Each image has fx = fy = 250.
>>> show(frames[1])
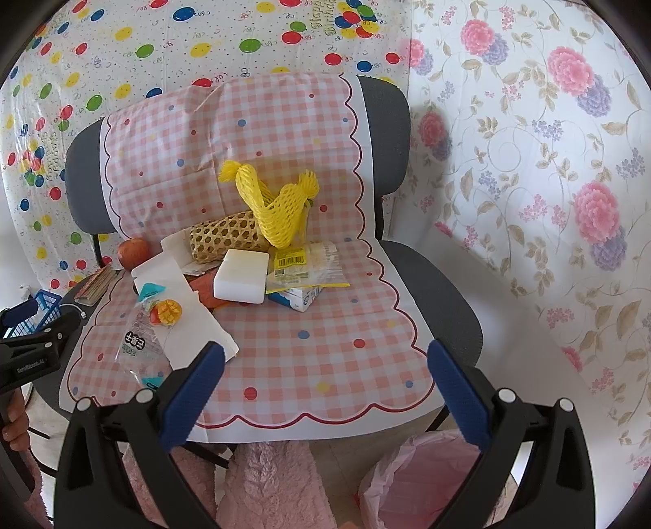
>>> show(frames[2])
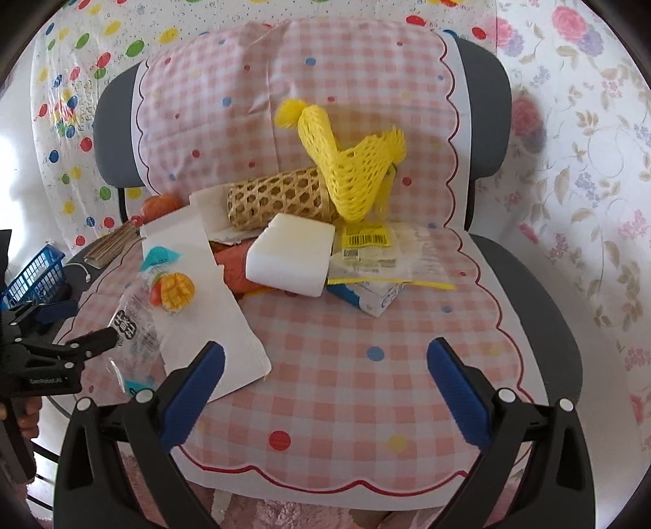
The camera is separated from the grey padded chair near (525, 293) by 246 mm.
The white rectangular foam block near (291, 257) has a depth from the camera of 210 mm.
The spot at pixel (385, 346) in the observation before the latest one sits 307 mm from the camera.
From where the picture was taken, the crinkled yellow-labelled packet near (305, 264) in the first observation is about 362 mm away.
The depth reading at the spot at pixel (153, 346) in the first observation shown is 258 mm.
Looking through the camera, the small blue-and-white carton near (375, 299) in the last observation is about 226 mm away.
